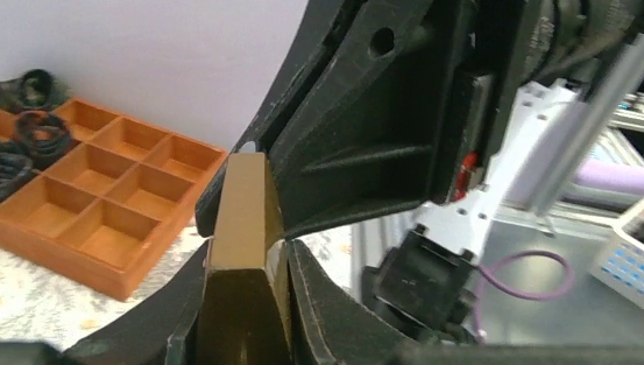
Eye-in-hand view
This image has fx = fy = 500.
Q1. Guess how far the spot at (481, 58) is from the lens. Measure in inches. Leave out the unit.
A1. 6.5

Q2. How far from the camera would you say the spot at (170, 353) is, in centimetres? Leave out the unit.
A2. 7.3

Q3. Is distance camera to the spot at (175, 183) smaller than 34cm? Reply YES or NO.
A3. NO

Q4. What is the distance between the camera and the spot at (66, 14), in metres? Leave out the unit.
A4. 0.662

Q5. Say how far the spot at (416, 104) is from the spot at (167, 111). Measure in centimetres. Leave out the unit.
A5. 64.4

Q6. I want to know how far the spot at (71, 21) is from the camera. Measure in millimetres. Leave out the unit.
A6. 668

